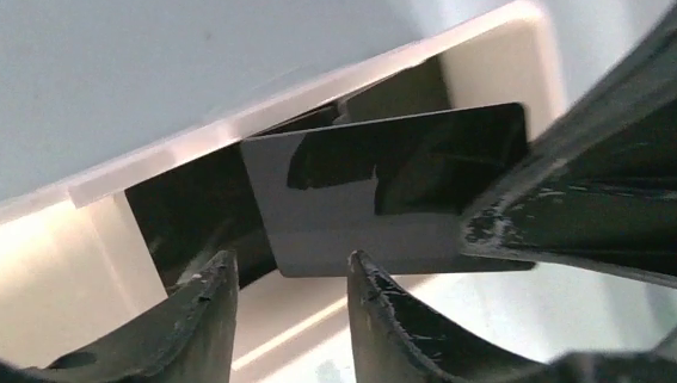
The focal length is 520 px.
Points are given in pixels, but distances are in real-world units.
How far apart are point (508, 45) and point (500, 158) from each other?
0.108m

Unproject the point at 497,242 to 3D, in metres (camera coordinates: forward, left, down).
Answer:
(0.149, -0.044, 0.015)

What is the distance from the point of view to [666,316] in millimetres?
422

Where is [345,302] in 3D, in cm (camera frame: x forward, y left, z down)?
(20.7, -0.2, 4.5)

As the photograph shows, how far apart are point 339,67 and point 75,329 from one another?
16.7cm

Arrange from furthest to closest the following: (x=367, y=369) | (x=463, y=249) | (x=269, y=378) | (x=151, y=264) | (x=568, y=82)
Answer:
(x=568, y=82)
(x=151, y=264)
(x=269, y=378)
(x=463, y=249)
(x=367, y=369)

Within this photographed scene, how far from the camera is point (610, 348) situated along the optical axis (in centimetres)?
39.2

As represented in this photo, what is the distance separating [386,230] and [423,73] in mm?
129

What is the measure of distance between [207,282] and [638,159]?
10.5 cm

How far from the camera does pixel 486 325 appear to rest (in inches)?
12.69

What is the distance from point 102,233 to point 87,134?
0.041m

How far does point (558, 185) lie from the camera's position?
0.135 metres

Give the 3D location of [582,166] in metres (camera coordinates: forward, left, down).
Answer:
(0.131, -0.060, -0.006)

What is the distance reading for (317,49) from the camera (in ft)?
0.798

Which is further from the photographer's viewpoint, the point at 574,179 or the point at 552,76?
the point at 552,76

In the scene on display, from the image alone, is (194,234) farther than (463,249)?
Yes

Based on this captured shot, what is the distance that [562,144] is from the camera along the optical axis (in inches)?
5.33

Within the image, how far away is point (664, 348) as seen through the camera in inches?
16.57

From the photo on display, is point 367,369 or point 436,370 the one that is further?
point 367,369

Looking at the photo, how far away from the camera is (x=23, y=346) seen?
0.633 feet

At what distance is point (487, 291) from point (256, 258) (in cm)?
16.2

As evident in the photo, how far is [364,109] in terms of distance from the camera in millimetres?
246

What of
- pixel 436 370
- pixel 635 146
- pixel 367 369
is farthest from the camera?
pixel 635 146
